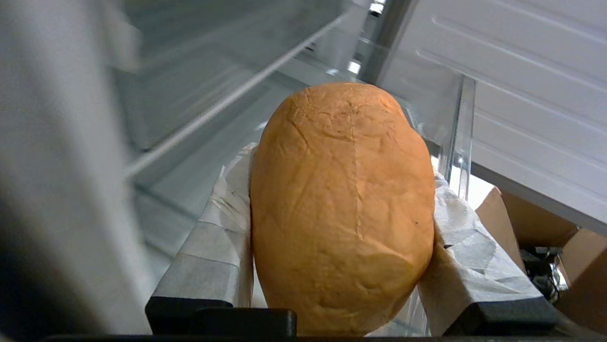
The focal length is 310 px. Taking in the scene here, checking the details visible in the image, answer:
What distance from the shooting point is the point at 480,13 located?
0.433m

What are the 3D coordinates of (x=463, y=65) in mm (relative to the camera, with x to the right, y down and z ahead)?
(248, -163, 479)

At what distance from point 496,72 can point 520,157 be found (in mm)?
152

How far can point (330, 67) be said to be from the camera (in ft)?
1.868

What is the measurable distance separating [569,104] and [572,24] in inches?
4.37

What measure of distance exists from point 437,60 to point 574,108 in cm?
20.3

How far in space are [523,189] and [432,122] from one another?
19.5 centimetres

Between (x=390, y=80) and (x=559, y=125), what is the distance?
0.263 meters

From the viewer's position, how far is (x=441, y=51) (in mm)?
482

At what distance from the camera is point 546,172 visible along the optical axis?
19.98 inches

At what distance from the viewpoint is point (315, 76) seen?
23.31 inches

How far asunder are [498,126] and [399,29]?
22.6 centimetres

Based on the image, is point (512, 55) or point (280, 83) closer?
point (512, 55)

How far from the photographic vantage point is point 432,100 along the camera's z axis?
1.720 ft

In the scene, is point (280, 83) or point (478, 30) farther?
point (280, 83)

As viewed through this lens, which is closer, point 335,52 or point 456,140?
point 456,140

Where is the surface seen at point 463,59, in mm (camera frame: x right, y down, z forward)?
(245, -172, 474)

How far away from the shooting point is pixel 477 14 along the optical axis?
435 millimetres

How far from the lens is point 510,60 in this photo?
1.475 feet

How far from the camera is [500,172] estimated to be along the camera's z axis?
0.541m

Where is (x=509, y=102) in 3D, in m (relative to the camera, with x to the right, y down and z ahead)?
(0.321, -0.106, 0.479)
